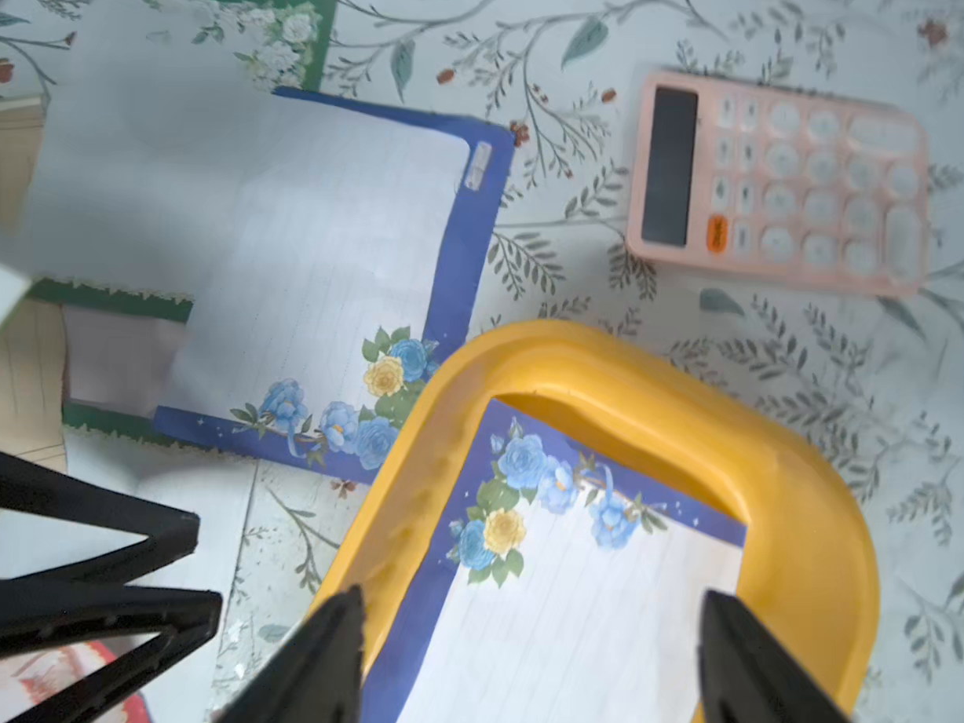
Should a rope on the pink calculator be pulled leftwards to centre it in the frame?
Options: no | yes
yes
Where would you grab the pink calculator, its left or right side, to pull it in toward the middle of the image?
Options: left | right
left
